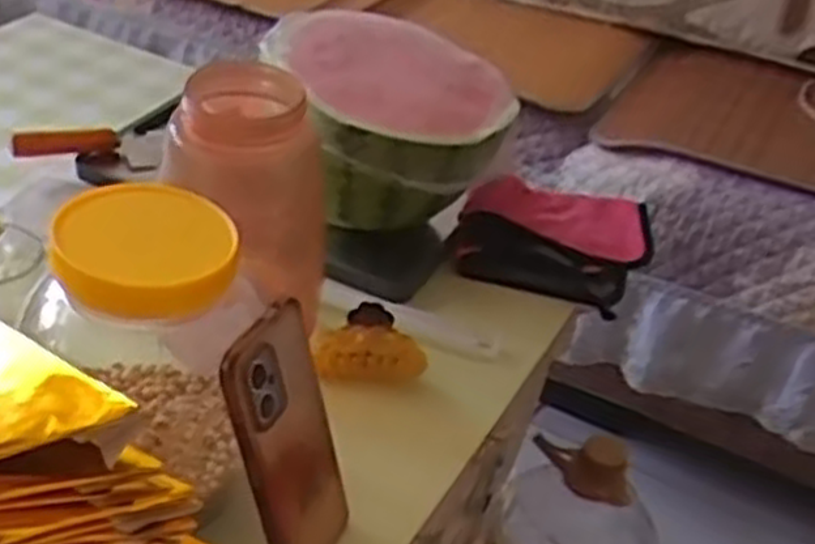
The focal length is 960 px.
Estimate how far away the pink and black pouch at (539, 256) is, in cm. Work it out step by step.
Edges: (463, 206), (648, 262)
True size ~ 17.1 cm
Apparent size = sqrt((648 - 463)**2 + (262 - 206)**2) = 193 px
Distance = focal length * true size / apparent size = 960 * 17.1 / 193 = 85.1 cm
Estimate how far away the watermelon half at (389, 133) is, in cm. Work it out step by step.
Edges: (259, 44), (518, 112)
True size ~ 22.2 cm
Apparent size = sqrt((518 - 259)**2 + (112 - 44)**2) = 268 px
Distance = focal length * true size / apparent size = 960 * 22.2 / 268 = 79.5 cm
